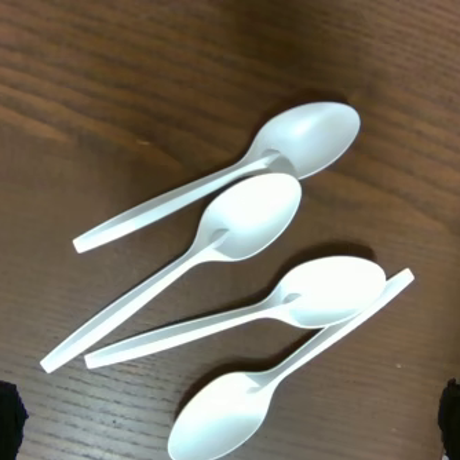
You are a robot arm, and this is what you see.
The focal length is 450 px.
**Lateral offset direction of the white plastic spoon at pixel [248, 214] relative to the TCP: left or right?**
Right

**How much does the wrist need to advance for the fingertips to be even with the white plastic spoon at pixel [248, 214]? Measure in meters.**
Approx. 0.155 meters

